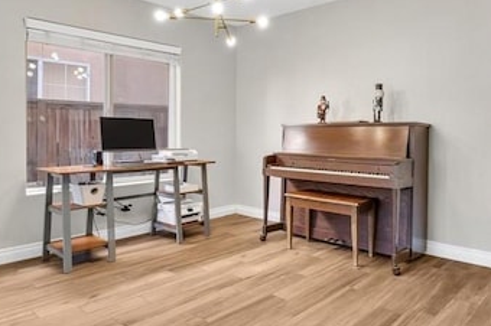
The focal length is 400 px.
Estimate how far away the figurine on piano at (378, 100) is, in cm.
387.9
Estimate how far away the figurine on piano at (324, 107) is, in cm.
427.3
